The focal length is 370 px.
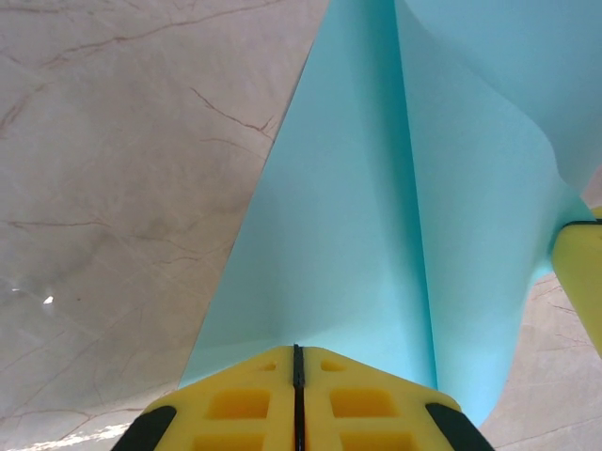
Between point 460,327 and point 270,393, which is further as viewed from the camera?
point 460,327

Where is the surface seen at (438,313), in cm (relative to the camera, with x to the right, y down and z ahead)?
(4.1, 2.5, 10.6)

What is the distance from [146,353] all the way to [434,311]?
0.255ft

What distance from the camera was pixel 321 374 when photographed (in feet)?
0.241

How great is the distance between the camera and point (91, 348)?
0.084 m

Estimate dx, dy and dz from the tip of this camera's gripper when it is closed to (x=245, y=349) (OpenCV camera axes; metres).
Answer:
(-0.014, -0.003, 0.005)

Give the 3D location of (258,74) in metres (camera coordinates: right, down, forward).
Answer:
(-0.008, -0.031, 0.076)

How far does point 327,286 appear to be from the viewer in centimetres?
9.3

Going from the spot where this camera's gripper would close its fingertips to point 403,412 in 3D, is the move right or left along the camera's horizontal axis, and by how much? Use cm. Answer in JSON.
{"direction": "right", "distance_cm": 1.7}

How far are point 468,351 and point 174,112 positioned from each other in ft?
0.352

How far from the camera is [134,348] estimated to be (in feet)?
0.286

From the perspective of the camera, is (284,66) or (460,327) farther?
(460,327)

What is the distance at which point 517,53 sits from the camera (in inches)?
3.48

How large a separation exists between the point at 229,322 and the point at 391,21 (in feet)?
0.260

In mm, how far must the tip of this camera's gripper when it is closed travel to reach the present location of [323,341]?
10

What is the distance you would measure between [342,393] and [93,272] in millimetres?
57

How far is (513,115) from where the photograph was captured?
0.090 m

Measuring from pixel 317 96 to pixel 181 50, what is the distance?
0.029 m

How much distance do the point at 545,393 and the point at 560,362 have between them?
0.052 feet

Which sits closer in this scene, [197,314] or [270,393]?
[270,393]

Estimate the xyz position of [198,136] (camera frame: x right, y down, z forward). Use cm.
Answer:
(-2.0, -1.9, 7.6)

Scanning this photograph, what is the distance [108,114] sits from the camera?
70 mm

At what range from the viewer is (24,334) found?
3.07 inches

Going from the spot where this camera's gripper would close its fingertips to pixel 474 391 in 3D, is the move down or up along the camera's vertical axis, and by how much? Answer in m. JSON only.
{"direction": "down", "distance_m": 0.021}

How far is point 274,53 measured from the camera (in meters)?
0.076
